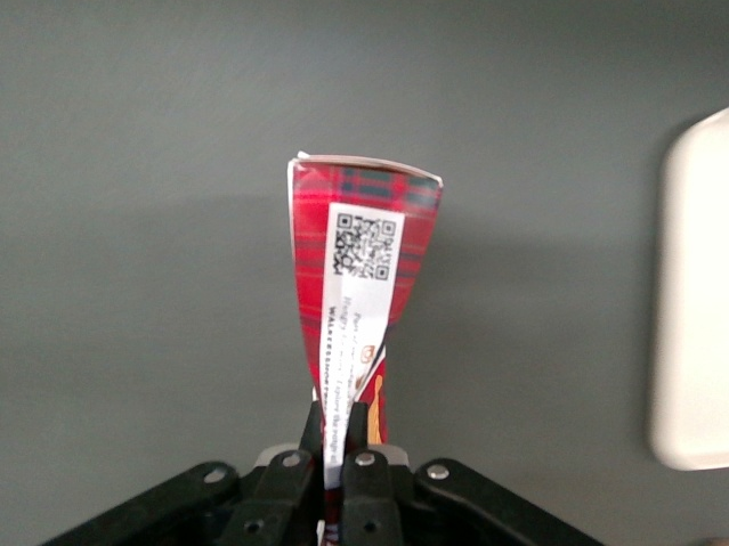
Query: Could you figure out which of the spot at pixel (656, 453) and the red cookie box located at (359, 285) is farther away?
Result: spot at pixel (656, 453)
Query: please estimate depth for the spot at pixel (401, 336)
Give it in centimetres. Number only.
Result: 31.7
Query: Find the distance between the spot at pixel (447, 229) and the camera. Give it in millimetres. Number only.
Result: 303
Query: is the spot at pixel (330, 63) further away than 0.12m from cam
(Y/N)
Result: Y
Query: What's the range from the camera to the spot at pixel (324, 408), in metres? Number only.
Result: 0.122
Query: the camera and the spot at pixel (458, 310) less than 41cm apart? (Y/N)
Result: Y
